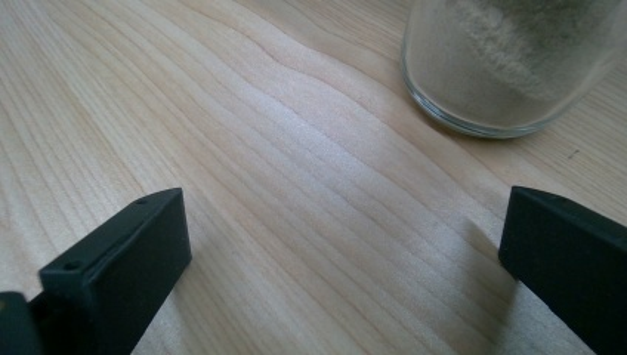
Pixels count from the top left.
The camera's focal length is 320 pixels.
the table at (296,161) distance from lens: 12.9 cm
sensor-to-surface at (445,246) distance: 11.4 cm
the surface at (453,90) distance from lens: 12.1 cm
the surface at (525,309) range from camera: 10.5 cm
est. distance the surface at (453,90) to the table at (296,161): 6.6 cm
the surface at (490,184) / the surface at (445,246) distance: 3.3 cm
3D dist the surface at (525,309) to the surface at (80,93): 19.6 cm
